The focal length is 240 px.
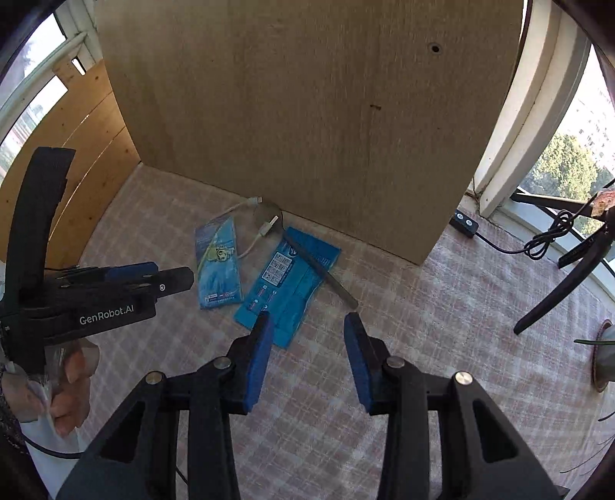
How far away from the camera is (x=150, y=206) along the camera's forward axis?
1.085 ft

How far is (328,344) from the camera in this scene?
0.715 ft

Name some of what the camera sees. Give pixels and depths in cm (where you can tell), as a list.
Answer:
- tall wooden board [307, 115]: 17.0 cm
- tripod leg [566, 289]

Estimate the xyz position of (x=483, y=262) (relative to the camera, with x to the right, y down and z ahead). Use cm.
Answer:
(20.7, 0.7, 22.4)

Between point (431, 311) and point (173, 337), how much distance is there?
0.290 metres

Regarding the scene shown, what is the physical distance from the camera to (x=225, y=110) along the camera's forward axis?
0.199 meters

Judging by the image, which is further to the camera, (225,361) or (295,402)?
(295,402)

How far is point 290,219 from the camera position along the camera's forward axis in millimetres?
278

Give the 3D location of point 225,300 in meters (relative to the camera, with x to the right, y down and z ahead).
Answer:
(-0.090, 0.048, 0.243)

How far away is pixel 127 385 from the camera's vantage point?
21.7 centimetres

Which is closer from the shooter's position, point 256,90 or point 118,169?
point 256,90

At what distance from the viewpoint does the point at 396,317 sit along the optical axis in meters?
0.218

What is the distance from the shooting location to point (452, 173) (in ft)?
0.478

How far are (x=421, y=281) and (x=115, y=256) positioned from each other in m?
0.454

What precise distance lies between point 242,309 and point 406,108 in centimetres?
23.4

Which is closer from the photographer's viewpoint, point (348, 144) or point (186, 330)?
point (348, 144)

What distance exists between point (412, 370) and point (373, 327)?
0.526ft

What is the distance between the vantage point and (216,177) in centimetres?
30.0
